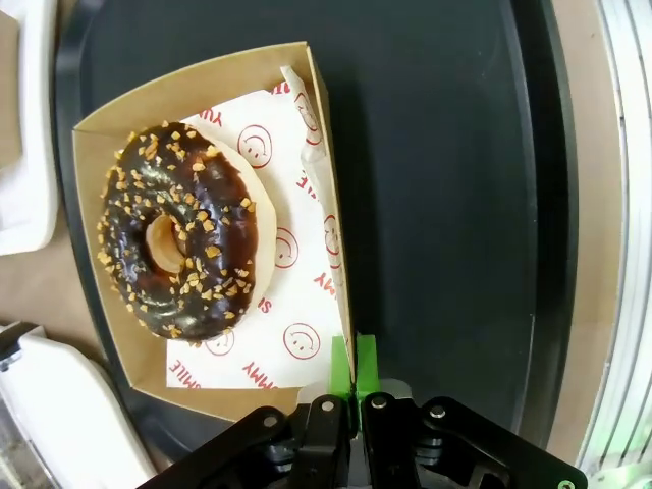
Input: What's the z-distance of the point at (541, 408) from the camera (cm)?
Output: 14.8 centimeters from the camera.
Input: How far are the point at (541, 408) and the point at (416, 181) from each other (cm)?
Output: approx 12.2 centimeters
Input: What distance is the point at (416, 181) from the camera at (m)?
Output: Estimated at 0.142 meters.
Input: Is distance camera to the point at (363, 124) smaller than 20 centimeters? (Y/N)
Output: Y
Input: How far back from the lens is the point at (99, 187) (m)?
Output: That's 0.160 meters.
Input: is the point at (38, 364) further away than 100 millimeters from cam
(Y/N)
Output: Y
